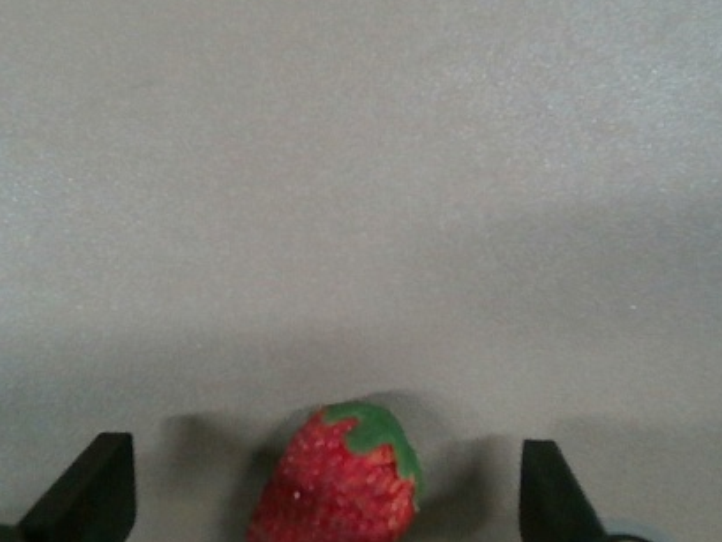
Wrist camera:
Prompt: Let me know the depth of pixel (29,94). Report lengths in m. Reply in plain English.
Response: Pixel (29,94) has a depth from the camera of 0.158 m.

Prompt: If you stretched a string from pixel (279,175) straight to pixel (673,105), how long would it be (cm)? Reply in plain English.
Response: From pixel (279,175) to pixel (673,105) it is 9.6 cm.

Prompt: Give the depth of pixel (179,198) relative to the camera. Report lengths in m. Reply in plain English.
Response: The camera is separated from pixel (179,198) by 0.160 m.

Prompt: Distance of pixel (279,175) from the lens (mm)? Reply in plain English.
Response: In camera coordinates, pixel (279,175) has a depth of 160 mm.

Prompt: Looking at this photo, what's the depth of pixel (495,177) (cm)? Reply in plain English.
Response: The depth of pixel (495,177) is 16.1 cm.

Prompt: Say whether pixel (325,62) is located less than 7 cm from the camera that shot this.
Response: No.

